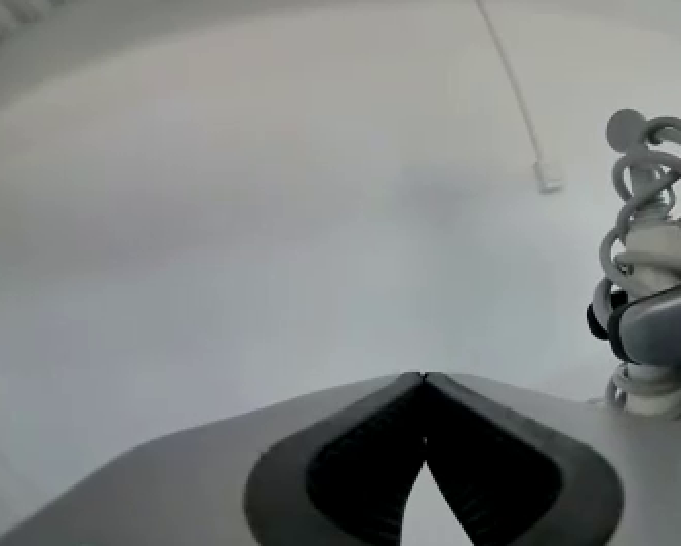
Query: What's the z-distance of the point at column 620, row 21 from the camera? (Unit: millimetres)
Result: 633mm.
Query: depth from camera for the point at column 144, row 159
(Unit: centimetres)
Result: 80.4cm.
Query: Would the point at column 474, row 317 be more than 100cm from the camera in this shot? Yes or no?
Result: No.
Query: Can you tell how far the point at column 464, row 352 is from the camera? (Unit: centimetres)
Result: 72.0cm.
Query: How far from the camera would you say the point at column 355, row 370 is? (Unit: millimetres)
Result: 748mm.
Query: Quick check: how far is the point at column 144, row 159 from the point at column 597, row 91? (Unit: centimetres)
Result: 140.5cm.
